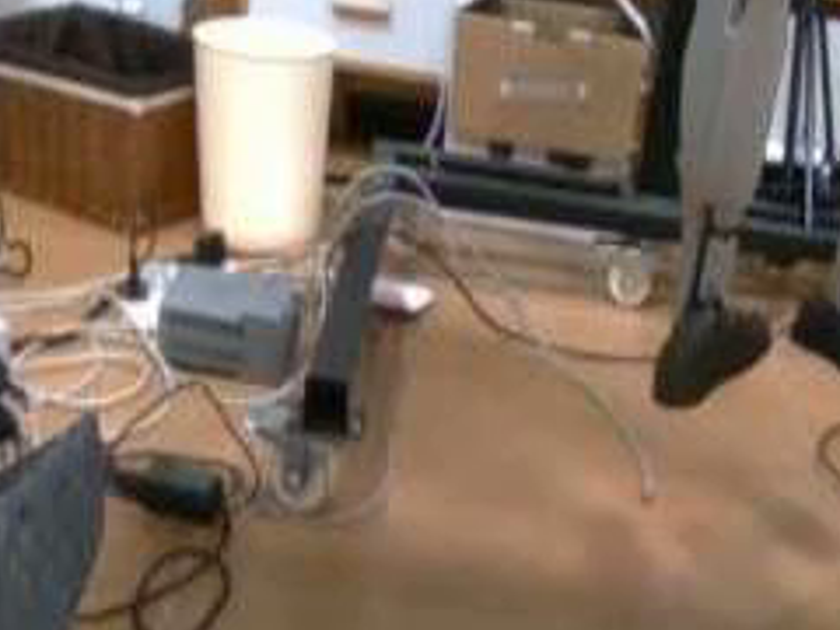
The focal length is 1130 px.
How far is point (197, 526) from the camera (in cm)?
130.5
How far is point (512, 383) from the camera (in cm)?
169.6
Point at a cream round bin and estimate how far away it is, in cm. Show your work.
Pixel: (257, 71)
Edge pixels: (197, 136), (327, 136)
Span in the image = 327 - 197 = 130 px
True span: about 21.7 cm
Depth = focal length * true span / span in the image = 1130 * 21.7 / 130 = 188.6 cm
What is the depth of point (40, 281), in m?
1.786
